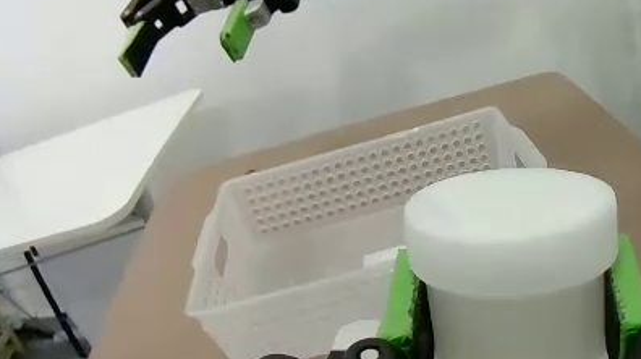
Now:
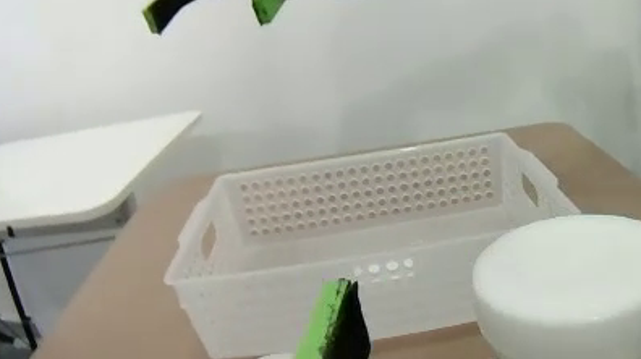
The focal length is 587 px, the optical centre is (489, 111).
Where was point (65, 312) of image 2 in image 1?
[99, 337]
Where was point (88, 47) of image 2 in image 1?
[81, 44]
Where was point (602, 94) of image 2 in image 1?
[599, 25]
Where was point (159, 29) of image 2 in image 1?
[138, 73]
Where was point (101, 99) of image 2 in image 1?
[102, 93]
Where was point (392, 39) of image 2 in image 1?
out of view
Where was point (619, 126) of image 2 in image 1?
[618, 55]
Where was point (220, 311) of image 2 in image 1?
[241, 330]
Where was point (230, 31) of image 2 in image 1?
hidden
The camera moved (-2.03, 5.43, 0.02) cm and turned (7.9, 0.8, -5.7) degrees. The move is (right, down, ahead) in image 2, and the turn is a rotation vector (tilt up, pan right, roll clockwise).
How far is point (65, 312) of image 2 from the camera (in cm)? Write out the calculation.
Same point in image 1: (99, 337)
Lens distortion: too large to triangulate
Depth by eye ≈ 40.2 cm
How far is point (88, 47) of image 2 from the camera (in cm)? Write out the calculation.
Same point in image 1: (81, 44)
Lens distortion: too large to triangulate
Depth by eye ≈ 113.3 cm
